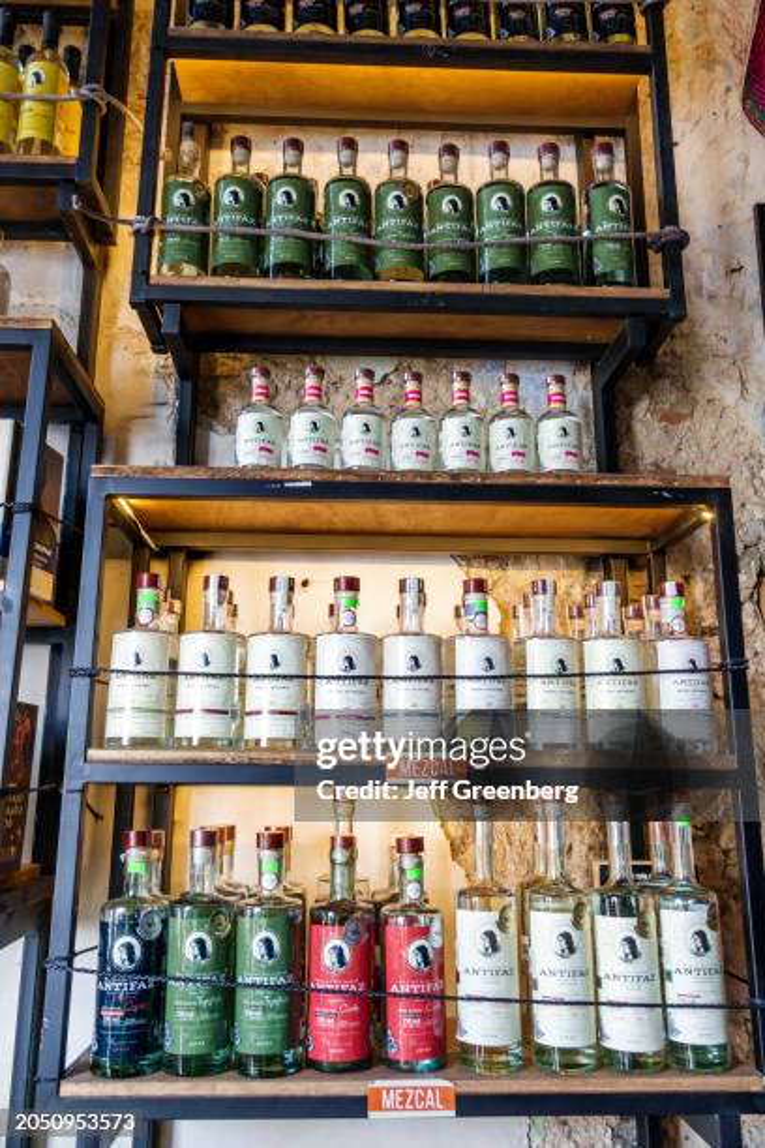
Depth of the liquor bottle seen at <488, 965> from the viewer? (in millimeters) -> 1412
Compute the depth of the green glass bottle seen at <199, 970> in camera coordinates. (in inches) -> 55.0
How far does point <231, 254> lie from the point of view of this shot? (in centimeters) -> 164.1
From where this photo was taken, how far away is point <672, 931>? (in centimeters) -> 141.9
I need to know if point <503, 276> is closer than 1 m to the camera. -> nope
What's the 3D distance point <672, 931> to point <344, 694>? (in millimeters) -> 456
